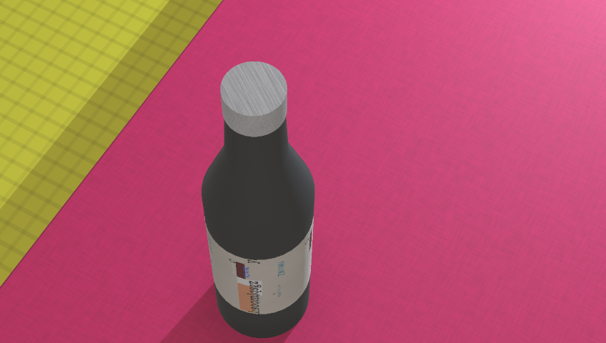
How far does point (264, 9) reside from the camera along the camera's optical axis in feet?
2.52

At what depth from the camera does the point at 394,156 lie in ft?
2.31

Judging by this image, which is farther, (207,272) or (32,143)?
(32,143)

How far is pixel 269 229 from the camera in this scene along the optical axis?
1.676ft

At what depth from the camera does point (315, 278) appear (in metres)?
0.66

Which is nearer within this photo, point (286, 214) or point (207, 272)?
point (286, 214)

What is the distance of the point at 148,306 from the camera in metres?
0.64

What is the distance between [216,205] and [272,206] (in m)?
0.03

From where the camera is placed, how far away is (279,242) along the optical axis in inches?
20.55

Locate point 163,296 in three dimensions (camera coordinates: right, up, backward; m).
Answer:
(-0.090, -0.081, -0.647)

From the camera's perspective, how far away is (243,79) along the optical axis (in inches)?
17.80

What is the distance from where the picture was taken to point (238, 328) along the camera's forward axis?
63.0 centimetres

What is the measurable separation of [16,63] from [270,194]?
1.26m

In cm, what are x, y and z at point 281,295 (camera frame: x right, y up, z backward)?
(-1.2, -7.2, -58.2)

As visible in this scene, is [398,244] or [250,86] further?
[398,244]

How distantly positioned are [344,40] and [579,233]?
22.4 centimetres

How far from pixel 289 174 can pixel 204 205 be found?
54 mm
